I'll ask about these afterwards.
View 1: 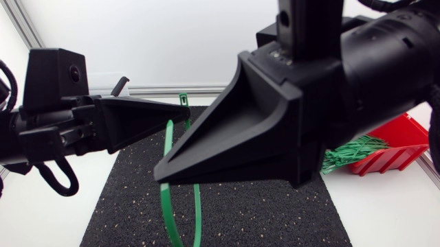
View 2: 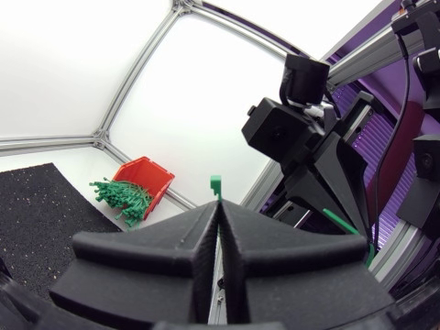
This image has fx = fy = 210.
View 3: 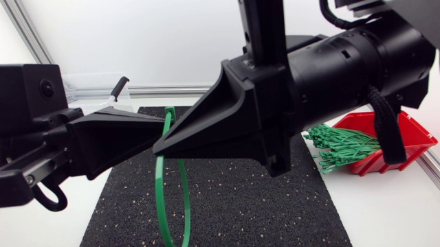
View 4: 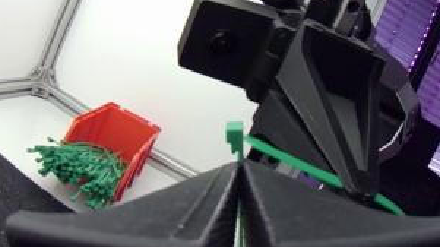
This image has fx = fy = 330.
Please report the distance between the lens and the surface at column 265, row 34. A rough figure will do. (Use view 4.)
18 cm.
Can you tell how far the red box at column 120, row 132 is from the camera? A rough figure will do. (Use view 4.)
77 cm.
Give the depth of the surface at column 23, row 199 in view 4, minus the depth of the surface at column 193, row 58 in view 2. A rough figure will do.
-31 cm.
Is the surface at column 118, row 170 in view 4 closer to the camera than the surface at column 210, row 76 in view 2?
Yes.
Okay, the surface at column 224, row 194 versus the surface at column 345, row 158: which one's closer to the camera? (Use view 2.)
The surface at column 345, row 158.
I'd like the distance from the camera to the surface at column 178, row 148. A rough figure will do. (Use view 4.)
89 cm.
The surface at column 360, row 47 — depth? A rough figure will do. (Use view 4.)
15 cm.
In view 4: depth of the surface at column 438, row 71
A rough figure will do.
221 cm.
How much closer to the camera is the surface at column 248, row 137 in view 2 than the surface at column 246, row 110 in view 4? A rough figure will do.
66 cm.
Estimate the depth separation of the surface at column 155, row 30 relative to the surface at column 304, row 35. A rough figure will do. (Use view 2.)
18 cm.
